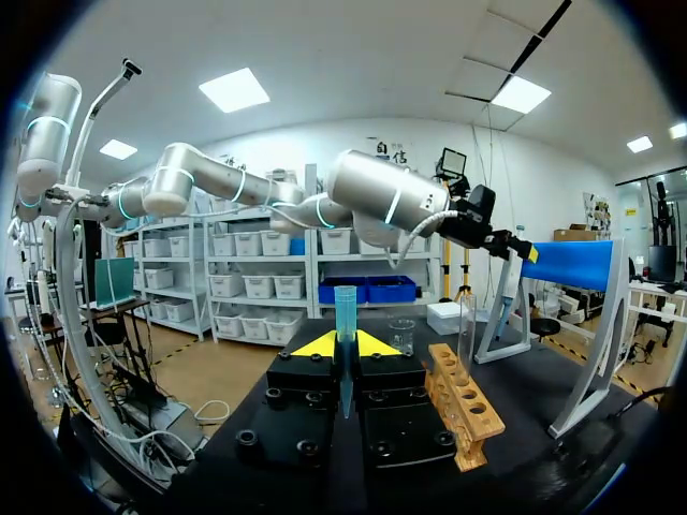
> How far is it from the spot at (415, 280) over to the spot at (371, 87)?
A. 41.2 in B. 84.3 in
B.
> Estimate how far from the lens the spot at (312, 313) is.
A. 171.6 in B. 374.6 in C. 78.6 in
C.
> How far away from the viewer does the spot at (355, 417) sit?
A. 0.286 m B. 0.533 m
A.
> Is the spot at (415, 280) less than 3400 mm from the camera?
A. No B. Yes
B.
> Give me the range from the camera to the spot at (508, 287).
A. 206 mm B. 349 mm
B.
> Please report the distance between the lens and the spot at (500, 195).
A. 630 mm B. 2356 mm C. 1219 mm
B.
